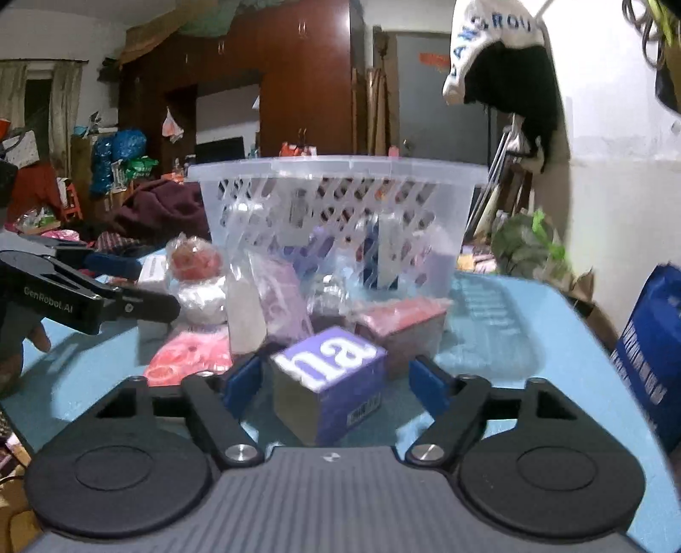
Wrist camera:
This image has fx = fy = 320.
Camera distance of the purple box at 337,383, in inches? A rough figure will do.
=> 4 in.
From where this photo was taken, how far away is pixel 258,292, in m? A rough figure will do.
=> 0.17 m.
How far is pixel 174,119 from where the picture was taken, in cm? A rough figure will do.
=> 262 cm.
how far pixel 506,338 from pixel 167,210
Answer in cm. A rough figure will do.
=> 100 cm.
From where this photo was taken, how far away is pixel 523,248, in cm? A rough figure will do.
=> 83 cm.
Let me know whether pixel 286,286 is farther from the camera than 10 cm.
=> Yes.
